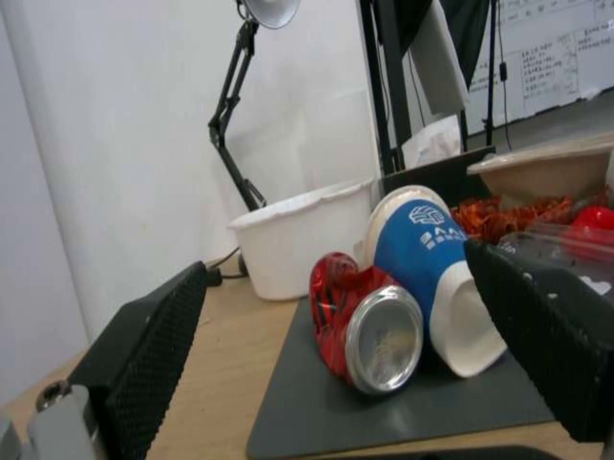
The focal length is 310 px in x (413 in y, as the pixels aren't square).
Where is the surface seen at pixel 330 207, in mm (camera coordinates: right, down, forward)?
(29, -24, 377)

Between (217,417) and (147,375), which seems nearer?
(147,375)

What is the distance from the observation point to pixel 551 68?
7.330 feet

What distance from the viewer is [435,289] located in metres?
0.194

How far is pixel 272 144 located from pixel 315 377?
0.602 metres

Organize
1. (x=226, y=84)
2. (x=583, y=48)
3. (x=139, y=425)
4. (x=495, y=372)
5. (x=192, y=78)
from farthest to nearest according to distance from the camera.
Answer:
(x=583, y=48) > (x=192, y=78) > (x=226, y=84) > (x=495, y=372) > (x=139, y=425)

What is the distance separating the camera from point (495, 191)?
1.460 feet

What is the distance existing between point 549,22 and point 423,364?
2.835 metres

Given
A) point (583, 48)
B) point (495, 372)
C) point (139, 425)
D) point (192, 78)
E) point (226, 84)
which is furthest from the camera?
point (583, 48)

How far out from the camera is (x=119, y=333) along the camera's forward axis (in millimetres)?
81

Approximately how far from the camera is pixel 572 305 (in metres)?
0.073

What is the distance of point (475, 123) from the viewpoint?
7.703ft

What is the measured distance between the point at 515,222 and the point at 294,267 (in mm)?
269

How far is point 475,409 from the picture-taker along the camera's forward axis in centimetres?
17.3

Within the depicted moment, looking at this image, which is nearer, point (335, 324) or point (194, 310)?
point (194, 310)

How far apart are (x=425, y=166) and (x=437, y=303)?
0.481 meters

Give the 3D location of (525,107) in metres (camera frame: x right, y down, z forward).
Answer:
(1.624, -0.713, 2.291)

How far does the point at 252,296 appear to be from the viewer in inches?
18.89

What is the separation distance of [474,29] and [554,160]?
1.030 meters

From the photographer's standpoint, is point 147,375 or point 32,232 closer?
point 147,375

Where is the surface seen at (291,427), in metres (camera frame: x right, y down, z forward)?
(-0.009, 0.093, 0.200)

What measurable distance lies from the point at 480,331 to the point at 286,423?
13.1cm

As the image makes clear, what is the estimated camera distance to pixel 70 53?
815mm
